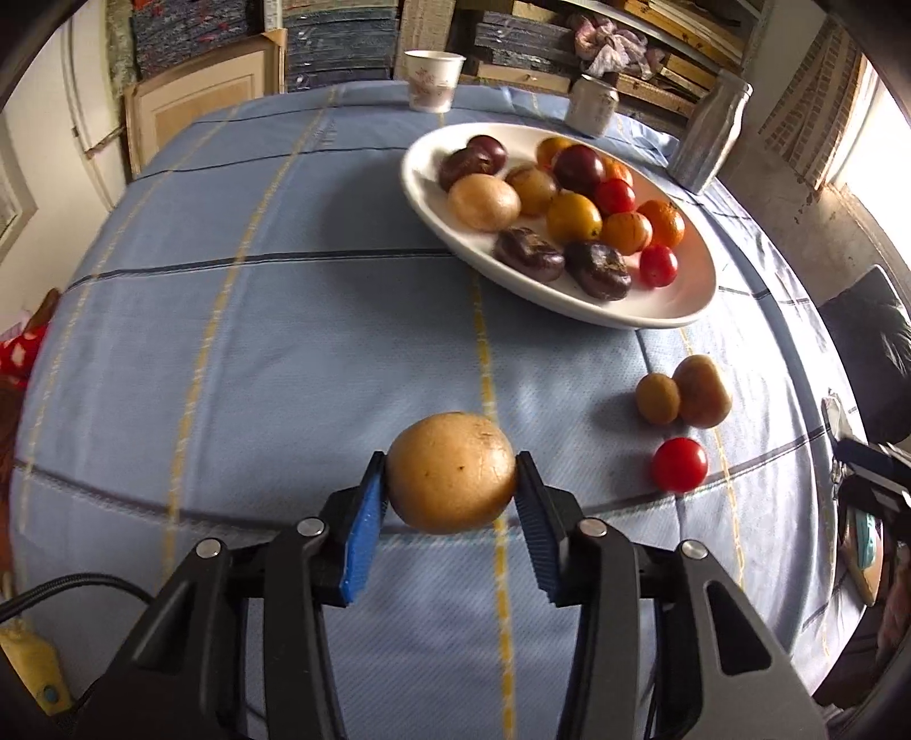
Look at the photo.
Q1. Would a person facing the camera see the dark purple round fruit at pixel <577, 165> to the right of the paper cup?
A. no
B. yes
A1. A.

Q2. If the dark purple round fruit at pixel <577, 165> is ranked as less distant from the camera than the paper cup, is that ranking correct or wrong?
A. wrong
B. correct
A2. B.

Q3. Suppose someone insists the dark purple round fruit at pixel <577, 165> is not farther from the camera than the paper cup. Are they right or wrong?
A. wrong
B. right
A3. B.

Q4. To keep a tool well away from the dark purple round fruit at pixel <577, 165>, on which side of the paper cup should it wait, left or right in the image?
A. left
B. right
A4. A.

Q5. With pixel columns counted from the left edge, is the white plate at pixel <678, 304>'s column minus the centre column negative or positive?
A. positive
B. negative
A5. A.

